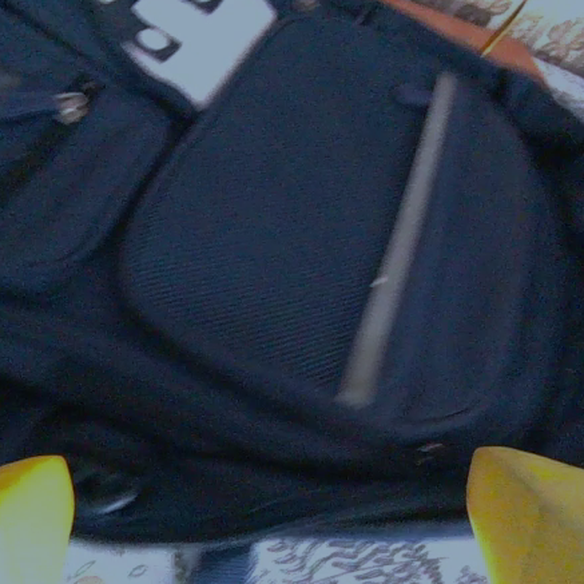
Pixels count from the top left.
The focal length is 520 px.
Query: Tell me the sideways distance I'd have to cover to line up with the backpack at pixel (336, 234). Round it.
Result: The TCP must translate sideways to align with the backpack at pixel (336, 234), by 3 cm right.
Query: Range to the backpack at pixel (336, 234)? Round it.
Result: In camera coordinates, the backpack at pixel (336, 234) has a depth of 22 cm.
